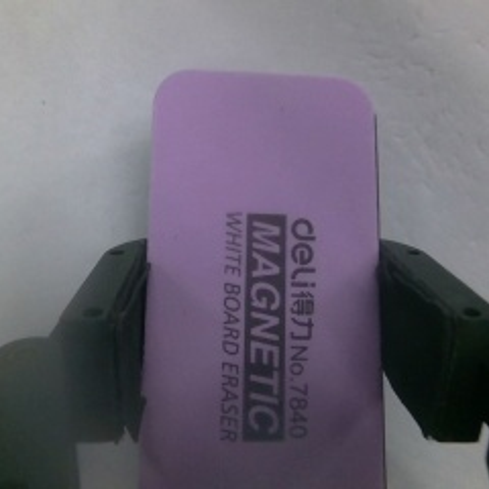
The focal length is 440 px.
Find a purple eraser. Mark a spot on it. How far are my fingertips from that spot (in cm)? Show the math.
Where the fingertips would meet: pixel (254, 270), depth ≈ 11.2 cm
Purple eraser: pixel (263, 382), depth ≈ 7.8 cm
Ahead = object depth − fingertip depth = 7.8 − 11.2 = -3.4 cm
Right of the fingertips ≈ -0.1 cm
Down from the fingertips ≈ 1.8 cm
Distance = √(ahead² + right² + down²) = √((-3.4)² + (-0.1)² + 1.8²) = 3.8 cm
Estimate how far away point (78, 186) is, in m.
0.12
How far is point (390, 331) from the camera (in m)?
0.08
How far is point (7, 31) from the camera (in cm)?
12.5
